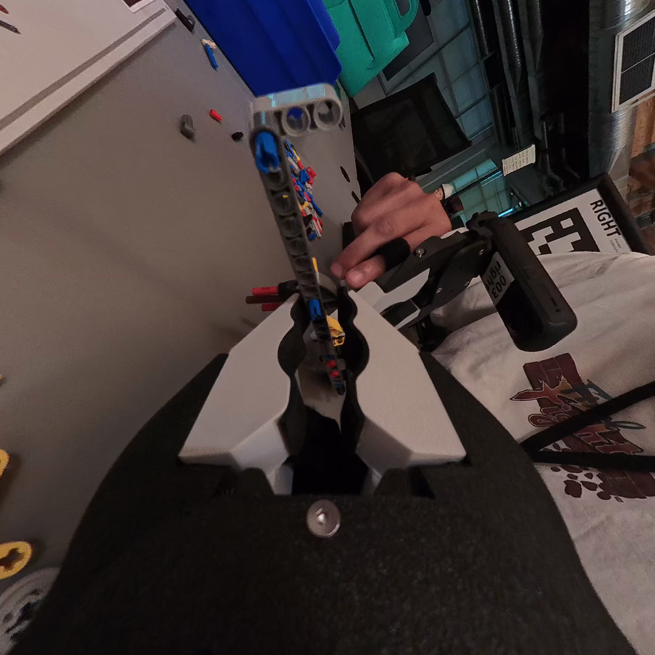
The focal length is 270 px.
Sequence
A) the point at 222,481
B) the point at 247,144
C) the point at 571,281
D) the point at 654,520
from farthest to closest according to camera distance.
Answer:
the point at 571,281, the point at 247,144, the point at 654,520, the point at 222,481

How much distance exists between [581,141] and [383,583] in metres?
6.024

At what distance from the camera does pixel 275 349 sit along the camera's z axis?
0.096m

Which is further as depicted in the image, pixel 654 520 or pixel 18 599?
pixel 654 520

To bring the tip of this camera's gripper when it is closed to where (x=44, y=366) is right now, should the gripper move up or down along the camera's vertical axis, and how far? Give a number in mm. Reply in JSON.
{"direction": "down", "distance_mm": 28}

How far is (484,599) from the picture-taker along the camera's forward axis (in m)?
0.041

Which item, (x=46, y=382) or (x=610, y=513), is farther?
(x=610, y=513)

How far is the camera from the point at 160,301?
143 millimetres

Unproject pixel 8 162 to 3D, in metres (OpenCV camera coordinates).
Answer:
(-0.129, -0.067, 0.111)

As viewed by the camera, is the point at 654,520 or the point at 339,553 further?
the point at 654,520

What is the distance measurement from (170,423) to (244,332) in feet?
0.376

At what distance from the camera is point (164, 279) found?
0.150m

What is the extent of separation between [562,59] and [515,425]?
225.60 inches

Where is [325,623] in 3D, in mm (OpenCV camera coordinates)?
(0, 42, 39)

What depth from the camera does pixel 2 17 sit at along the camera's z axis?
0.126m

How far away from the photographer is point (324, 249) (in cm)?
34.2

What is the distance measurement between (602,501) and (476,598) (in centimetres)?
26.1

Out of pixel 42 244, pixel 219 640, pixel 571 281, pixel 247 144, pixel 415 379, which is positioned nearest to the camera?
pixel 219 640

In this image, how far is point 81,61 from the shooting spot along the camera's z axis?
0.496ft

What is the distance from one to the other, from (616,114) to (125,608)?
4.749 m

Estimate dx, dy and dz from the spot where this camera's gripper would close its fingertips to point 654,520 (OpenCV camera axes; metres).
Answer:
(0.219, 0.143, 0.031)

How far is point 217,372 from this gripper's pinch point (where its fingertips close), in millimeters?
80

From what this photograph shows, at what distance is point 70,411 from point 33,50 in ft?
0.569

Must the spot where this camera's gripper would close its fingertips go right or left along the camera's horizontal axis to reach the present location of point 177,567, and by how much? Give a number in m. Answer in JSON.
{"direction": "left", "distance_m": 0.024}

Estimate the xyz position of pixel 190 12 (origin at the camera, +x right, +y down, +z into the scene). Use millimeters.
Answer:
(-140, -322, 281)

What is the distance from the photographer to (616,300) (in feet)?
0.985

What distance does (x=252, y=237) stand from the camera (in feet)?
0.748
